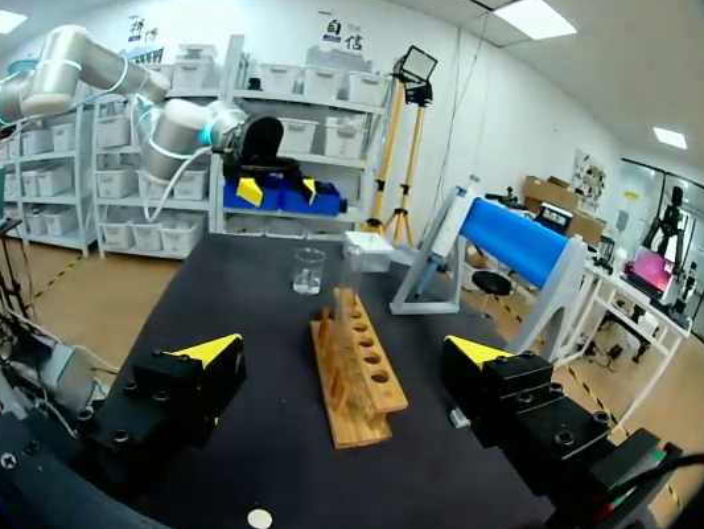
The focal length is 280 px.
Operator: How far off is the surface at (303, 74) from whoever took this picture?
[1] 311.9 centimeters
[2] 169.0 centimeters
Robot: 2
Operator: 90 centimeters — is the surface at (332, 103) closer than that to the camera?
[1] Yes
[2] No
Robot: 2
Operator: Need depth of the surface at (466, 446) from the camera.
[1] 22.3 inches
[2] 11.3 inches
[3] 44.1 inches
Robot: 2
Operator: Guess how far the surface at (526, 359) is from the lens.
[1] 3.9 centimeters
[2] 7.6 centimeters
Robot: 2
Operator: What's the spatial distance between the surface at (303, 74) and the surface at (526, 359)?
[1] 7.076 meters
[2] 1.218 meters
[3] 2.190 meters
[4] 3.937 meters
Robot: 3
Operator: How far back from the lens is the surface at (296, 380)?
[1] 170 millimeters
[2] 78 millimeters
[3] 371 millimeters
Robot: 3
